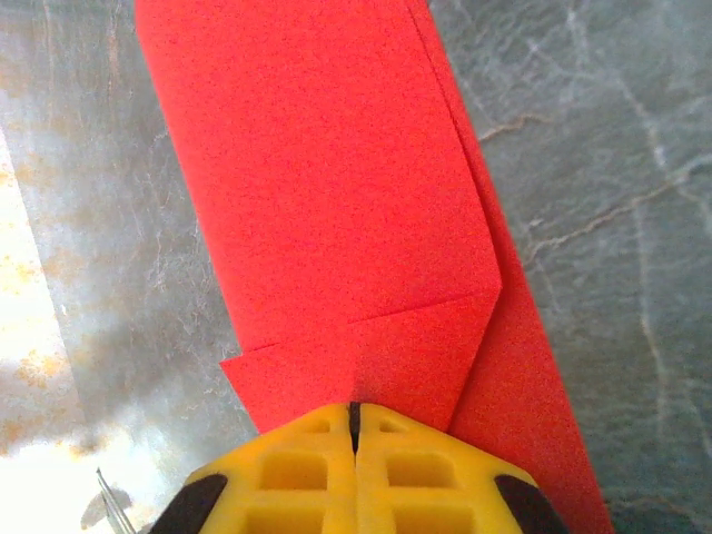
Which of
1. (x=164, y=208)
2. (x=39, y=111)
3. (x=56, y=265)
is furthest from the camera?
(x=56, y=265)

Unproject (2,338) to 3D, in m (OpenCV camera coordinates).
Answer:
(-0.496, 0.105, 0.597)

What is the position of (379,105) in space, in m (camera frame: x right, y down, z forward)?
(0.003, -0.025, 0.070)

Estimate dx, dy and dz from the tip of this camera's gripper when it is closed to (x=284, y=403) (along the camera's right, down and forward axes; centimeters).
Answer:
(-2.1, 0.2, 2.3)

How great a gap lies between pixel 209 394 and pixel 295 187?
0.372ft

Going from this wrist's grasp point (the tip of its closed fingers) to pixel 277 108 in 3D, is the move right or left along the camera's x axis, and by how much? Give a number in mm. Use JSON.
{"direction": "left", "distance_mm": 18}

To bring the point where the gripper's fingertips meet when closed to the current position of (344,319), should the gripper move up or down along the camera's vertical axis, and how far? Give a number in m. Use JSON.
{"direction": "up", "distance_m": 0.023}

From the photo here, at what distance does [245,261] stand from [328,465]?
6.4 centimetres

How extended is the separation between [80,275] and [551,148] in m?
0.389

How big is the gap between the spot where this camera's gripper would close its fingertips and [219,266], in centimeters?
6.6

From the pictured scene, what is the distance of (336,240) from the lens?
0.086 m

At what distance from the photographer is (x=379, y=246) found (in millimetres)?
77

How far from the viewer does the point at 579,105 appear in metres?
0.049

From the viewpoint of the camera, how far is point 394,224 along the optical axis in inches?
2.89

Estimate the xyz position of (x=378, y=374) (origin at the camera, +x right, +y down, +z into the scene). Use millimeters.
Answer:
(4, 22, 85)

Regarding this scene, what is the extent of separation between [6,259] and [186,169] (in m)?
0.643

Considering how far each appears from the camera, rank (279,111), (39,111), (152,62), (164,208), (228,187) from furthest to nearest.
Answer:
(39,111) → (164,208) → (152,62) → (228,187) → (279,111)

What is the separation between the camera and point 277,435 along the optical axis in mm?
76

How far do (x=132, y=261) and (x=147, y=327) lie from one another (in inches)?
1.37

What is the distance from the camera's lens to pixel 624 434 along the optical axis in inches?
2.12

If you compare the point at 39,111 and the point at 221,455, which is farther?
the point at 39,111

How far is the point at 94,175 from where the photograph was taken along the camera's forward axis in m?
0.236

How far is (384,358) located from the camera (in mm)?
83

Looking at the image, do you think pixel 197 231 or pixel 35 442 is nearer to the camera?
pixel 197 231

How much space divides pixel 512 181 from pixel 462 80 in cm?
1.6

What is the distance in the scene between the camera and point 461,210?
6.3 centimetres
